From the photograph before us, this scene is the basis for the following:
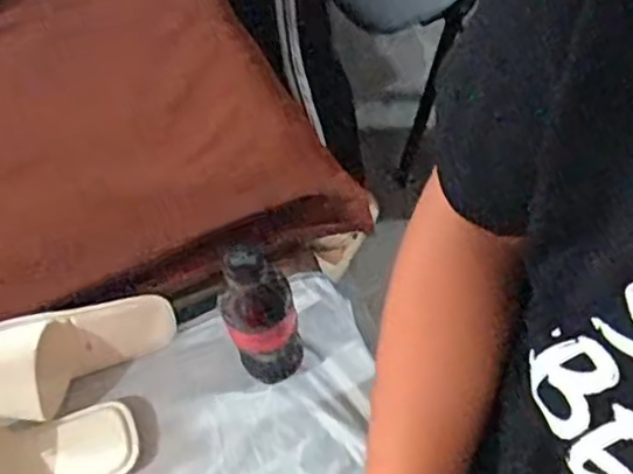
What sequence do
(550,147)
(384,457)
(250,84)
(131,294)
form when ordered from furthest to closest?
(250,84) > (131,294) > (384,457) > (550,147)

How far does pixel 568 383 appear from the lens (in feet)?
1.186

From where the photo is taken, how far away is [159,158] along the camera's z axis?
82.2cm

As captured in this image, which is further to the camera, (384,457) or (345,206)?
(345,206)

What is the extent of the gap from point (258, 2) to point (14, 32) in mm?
715

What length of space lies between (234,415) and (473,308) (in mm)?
422

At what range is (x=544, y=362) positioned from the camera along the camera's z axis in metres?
0.372

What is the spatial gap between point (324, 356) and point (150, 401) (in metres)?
0.179

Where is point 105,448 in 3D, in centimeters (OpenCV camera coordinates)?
(-20.2, 20.4, 77.1)

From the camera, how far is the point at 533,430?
395 mm

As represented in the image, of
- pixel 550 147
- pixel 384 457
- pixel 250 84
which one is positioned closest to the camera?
pixel 550 147

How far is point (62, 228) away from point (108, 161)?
3.15 inches

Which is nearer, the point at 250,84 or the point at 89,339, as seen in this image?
the point at 89,339

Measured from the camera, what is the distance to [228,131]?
849mm

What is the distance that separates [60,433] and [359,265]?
0.895 m

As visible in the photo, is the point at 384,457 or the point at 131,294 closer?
the point at 384,457

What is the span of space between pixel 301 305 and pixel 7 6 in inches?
18.65

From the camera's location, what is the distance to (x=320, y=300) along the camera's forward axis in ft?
2.747

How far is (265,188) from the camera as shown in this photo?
875 millimetres

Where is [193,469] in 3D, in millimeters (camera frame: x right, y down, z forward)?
(-117, 223, 763)

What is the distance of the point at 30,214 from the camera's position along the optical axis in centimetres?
77.4

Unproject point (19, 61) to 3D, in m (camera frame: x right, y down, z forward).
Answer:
(-0.312, -0.186, 0.828)

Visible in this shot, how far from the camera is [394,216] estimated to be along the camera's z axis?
1.512 m
